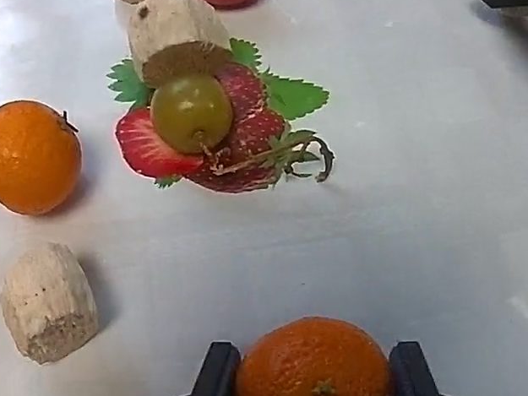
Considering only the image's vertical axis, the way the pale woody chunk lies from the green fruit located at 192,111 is down.
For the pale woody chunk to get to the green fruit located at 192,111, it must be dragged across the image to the right.
